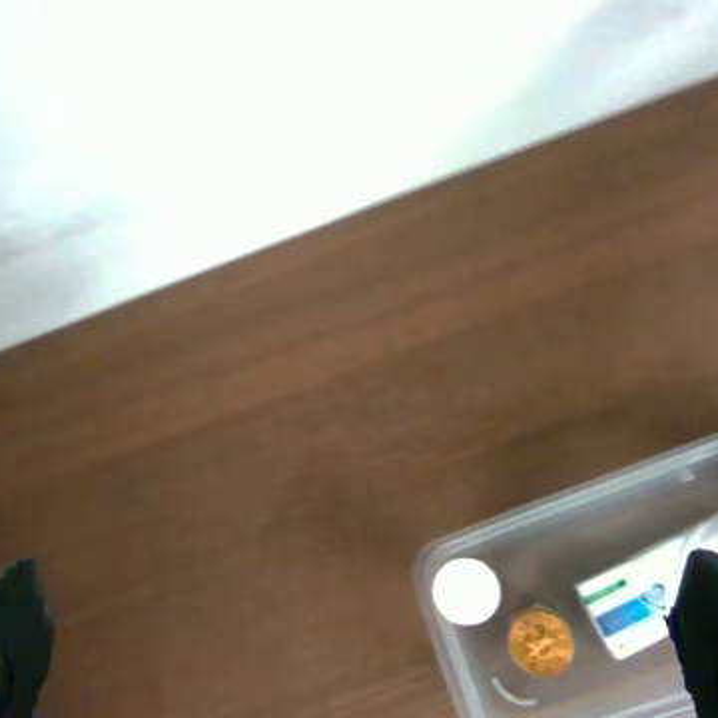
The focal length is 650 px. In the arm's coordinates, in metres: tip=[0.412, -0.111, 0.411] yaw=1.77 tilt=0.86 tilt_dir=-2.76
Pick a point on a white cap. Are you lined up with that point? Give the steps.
White cap: pixel (467, 585)
Where the gripper would land if lowered straight down: (471, 614)
Error right in the picture ≈ -0.001 m
Error up in the picture ≈ 0.015 m
Picture right, in the arm's axes = (cos(yaw), sin(yaw)) = (cos(1.77), sin(1.77)) = (-0.198, 0.980)
Picture up, in the arm's axes = (-sin(yaw), cos(yaw)) = (-0.980, -0.198)
Move = error right * picture right + error up * picture up = -0.001 * (-0.198, 0.980) + 0.015 * (-0.980, -0.198) = (-0.015, -0.004) m
New position = tip + move = (0.412, -0.111) + (-0.015, -0.004) = (0.397, -0.115) m
Distance to move = sqrt((-0.015)^2 + (-0.004)^2) = 0.016 m
Lined up (within 0.02 m)? 0.016 < 0.02, so yes
